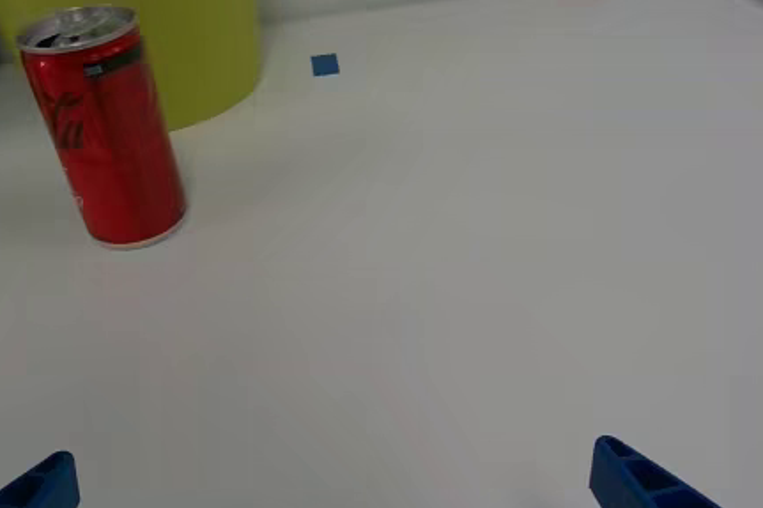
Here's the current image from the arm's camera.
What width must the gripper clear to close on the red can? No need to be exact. ~51 millimetres
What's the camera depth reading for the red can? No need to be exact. ~302 millimetres
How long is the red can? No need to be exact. ~113 millimetres
